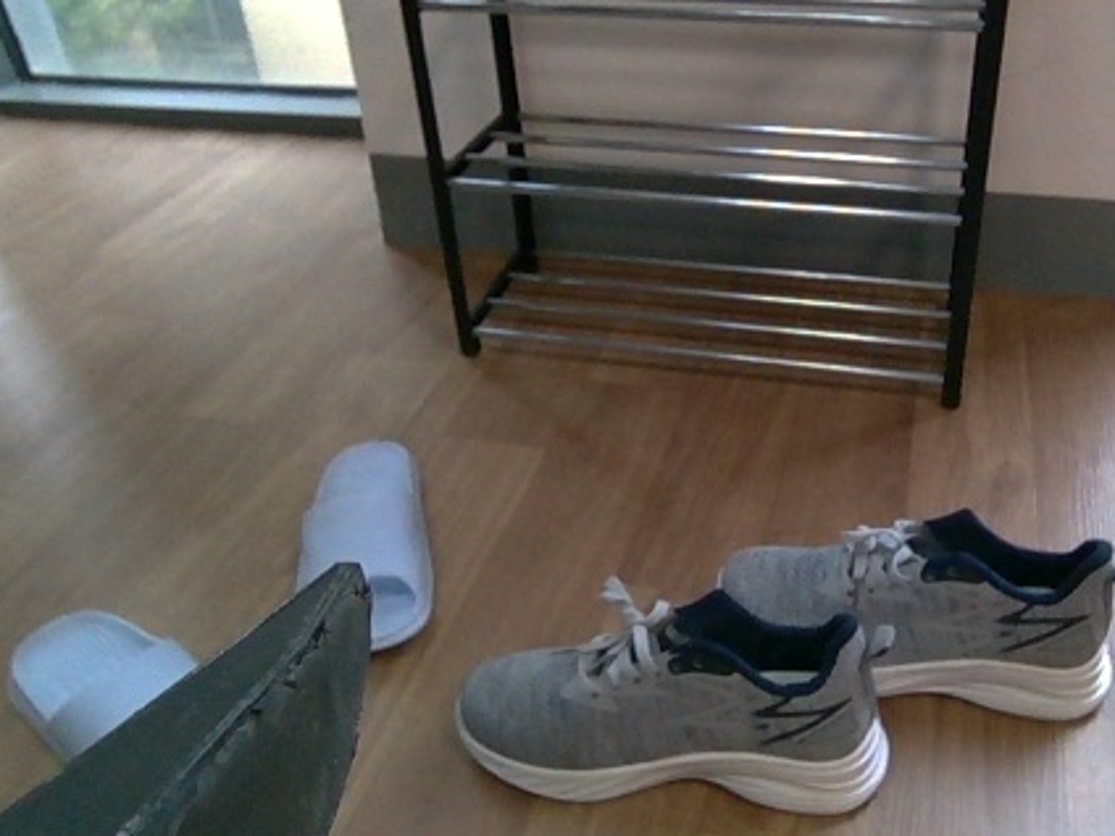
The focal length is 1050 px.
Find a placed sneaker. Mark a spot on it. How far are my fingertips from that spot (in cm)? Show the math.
Where the fingertips would meet: pixel (800, 600), depth: about 10.0 cm
Placed sneaker: pixel (721, 695), depth: about 60.6 cm
Forward = object depth - fingertip depth = 60.6 - 10.0 = 50.6 cm
Right of the fingertips: about -0.6 cm
Down from the fingertips: about 16.9 cm
Distance = sqrt(forward^2 + right^2 + down^2) = sqrt(50.6^2 + (-0.6)^2 + 16.9^2) = 53.4 cm
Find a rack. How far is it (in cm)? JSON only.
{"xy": [871, 327], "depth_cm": 111.6}
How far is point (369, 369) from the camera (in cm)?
105.4
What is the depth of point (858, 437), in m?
0.950
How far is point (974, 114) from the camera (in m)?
0.881
